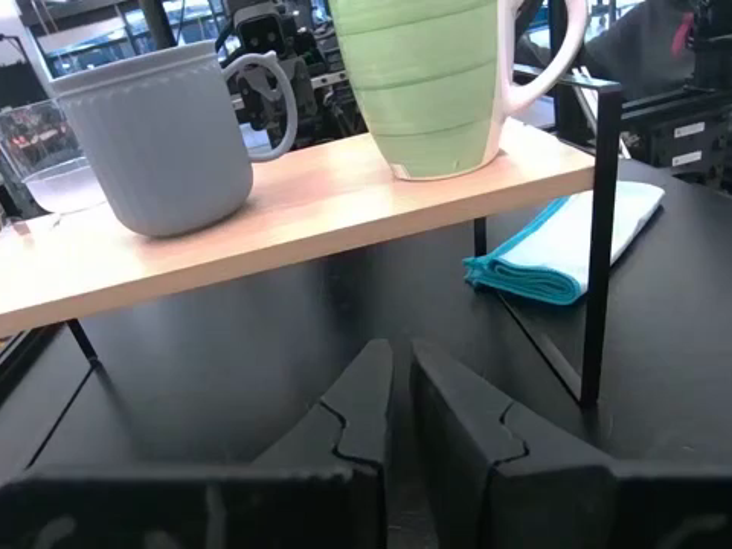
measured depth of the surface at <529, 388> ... 31.8cm.
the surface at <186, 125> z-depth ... 24.6cm.
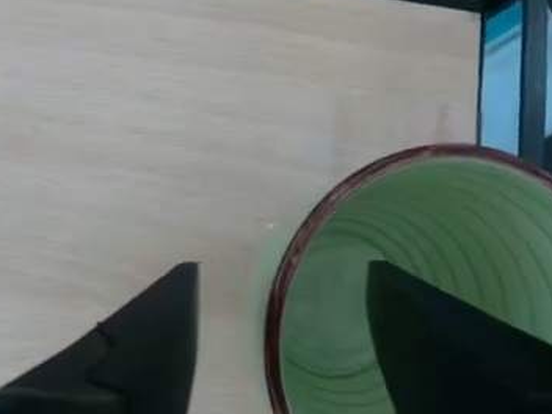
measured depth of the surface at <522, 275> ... 13.6cm.
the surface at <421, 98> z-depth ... 23.0cm.
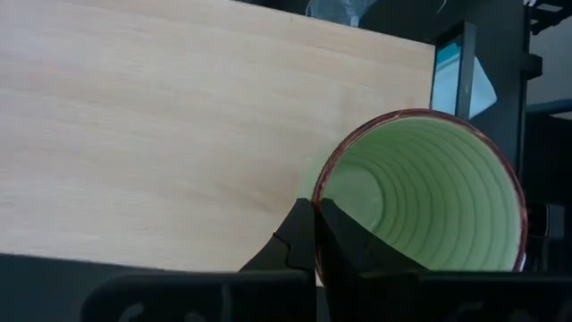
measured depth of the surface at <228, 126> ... 19.7cm.
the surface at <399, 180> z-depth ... 15.2cm.
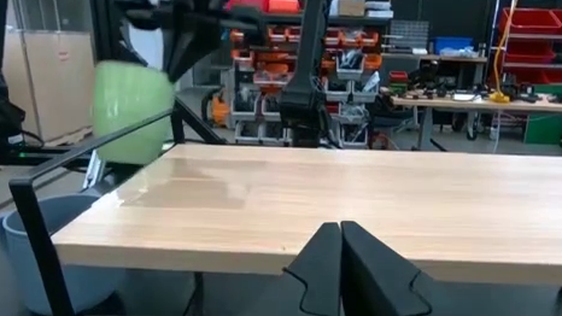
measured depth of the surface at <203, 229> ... 21.5cm.
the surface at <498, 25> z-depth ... 353.8cm.
